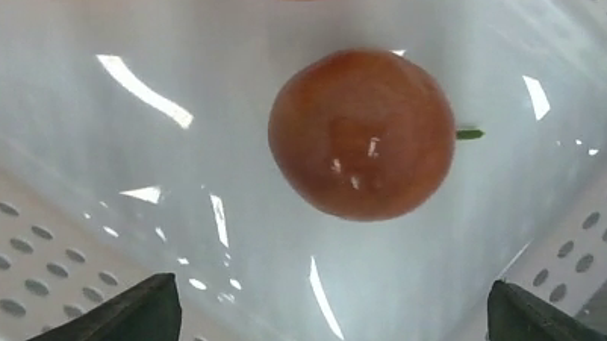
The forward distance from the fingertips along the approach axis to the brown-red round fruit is 0.059 meters.
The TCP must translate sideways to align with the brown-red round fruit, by 0.009 meters right.
